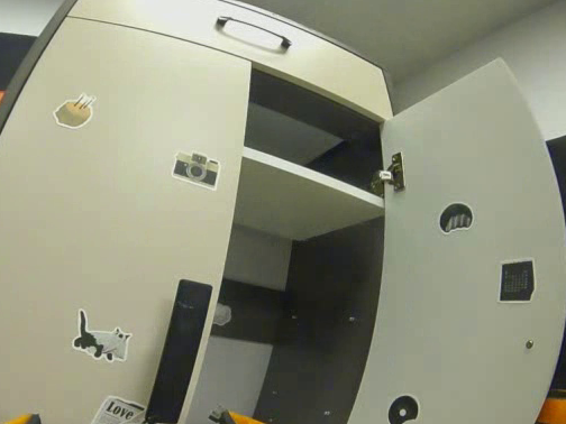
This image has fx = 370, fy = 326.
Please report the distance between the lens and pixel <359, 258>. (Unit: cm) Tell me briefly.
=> Somewhere near 55.2 centimetres.
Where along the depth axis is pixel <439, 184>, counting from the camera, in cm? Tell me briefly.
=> Estimated at 43.3 centimetres.
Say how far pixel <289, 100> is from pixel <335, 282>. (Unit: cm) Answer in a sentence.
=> My estimate is 32.8 centimetres.
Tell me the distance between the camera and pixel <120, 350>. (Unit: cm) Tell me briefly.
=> Looks like 26.8 centimetres.
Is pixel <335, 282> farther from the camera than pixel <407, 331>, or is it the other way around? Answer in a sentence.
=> It's pixel <335, 282>.
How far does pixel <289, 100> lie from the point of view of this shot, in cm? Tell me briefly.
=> Approximately 53.3 centimetres.
